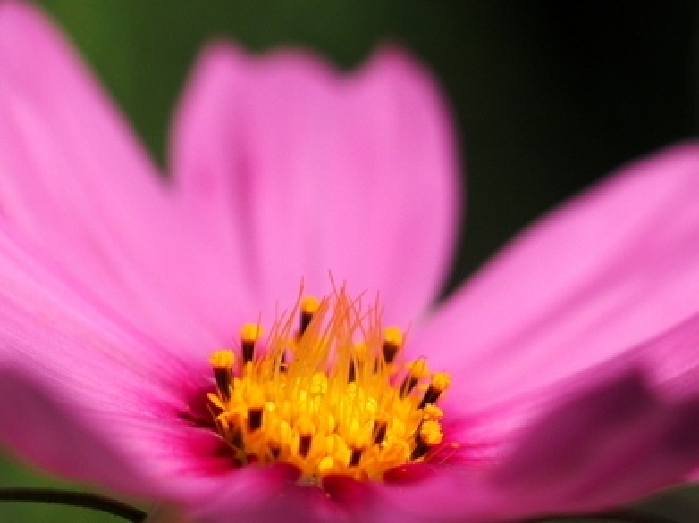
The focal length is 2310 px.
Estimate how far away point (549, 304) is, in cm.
15.7
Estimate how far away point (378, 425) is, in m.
0.143
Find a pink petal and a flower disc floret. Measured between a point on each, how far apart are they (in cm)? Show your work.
Pink petal: pixel (685, 395), depth ≈ 13.0 cm
Flower disc floret: pixel (326, 395), depth ≈ 14.3 cm
Gap in the image plane ≈ 2.0 cm
Depth gap = 14.3 - 13.0 = 1.3 cm
Straight-line distance = sqrt(gap in the image plane^2 + depth gap^2) = sqrt(2.0^2 + 1.3^2) = 2.4 cm
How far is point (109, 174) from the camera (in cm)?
15.2
